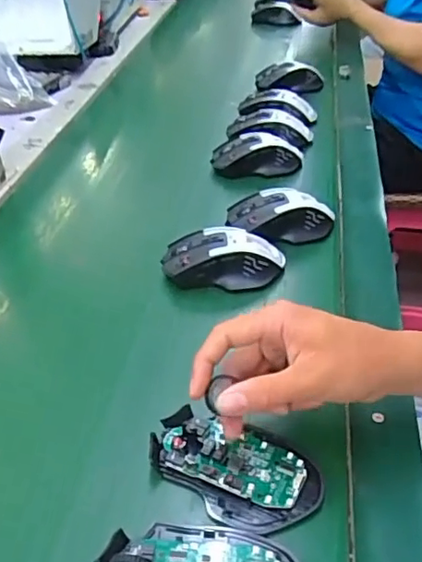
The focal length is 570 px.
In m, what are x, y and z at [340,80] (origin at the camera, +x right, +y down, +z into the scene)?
(0.219, -0.335, 0.976)

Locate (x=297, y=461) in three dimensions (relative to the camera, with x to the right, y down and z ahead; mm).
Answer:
(59, 123, 376)

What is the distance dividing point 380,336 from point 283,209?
0.253 m

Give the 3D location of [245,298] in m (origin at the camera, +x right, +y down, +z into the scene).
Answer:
(0.033, 0.018, 0.535)

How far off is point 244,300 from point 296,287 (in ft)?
0.178

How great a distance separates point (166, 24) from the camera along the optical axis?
1.439 metres

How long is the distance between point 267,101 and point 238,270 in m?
0.397

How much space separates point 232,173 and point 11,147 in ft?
1.091

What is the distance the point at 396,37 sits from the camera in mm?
1038

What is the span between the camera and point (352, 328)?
361mm

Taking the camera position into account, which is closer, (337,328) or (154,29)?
(337,328)

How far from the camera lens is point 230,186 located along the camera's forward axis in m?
0.717

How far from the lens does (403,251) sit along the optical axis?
5.484ft

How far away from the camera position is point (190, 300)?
531 millimetres

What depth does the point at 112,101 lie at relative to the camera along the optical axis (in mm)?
1143

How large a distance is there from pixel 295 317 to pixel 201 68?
123.4 cm

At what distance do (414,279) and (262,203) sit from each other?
1.206 meters

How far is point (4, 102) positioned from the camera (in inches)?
36.71

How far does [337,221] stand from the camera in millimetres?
622

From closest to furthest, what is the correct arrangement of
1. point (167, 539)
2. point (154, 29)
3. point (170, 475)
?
point (167, 539) < point (170, 475) < point (154, 29)

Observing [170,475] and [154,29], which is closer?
[170,475]

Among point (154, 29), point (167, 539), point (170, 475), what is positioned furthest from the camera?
point (154, 29)
